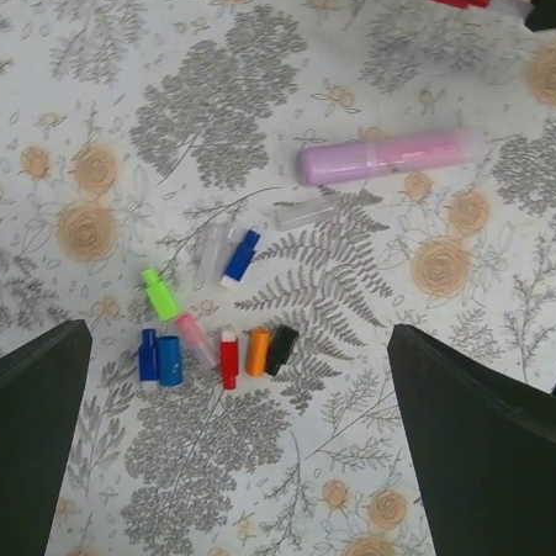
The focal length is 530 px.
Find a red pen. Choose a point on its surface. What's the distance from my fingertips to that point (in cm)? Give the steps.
Where the fingertips would meet: pixel (241, 332), depth ≈ 14.9 cm
Red pen: pixel (229, 340), depth ≈ 34.7 cm
Forward = object depth - fingertip depth = 34.7 - 14.9 = 19.8 cm
Right of the fingertips ≈ -1.0 cm
Down from the fingertips ≈ 3.0 cm
Total distance = √(forward² + right² + down²) = √(19.8² + (-1.0)² + 3.0²) = 20.1 cm
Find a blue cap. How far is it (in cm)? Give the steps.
Position in the image: (168, 345)
Edges: (170, 337), (170, 386)
Size in pixels = 386 - 337 = 49 px
Real size ≈ 3.2 cm
Depth = focal length × real size / size in pixels = 530 × 3.2 / 49 = 34.6 cm
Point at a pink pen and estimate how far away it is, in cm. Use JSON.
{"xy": [345, 162], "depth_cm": 33.0}
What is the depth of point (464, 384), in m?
0.099
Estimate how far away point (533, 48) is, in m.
0.344
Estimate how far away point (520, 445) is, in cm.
7.9
